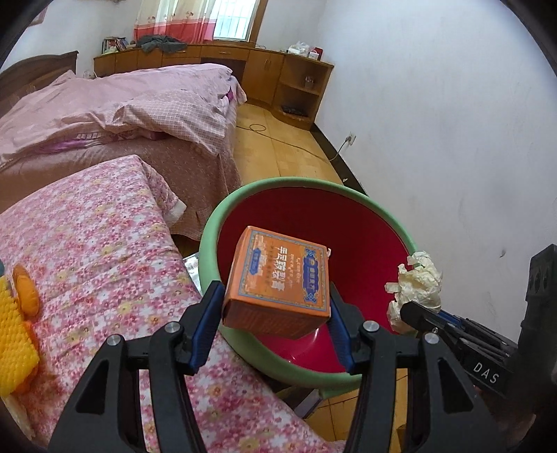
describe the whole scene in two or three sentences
A black two-fingered gripper holds an orange box in front of a round tub that's green outside and dark red inside, with a crumpled pale wad near its rim. To the left is a surface covered in pink floral cloth, with some yellow and orange items at its edge. Behind are a bed with a pink cover, wooden cabinets, a curtained window and a plain light wall.

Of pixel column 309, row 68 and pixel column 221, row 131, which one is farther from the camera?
Pixel column 309, row 68.

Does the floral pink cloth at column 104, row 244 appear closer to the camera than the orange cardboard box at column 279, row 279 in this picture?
No.

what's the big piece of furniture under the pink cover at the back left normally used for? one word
Sleeping

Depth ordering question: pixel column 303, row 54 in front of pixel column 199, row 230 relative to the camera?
No.

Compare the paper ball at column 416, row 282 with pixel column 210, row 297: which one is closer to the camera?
The closer one is pixel column 210, row 297.

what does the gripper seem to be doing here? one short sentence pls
It's holding a small orange box over a round tub, probably to drop it in or having just lifted it out.

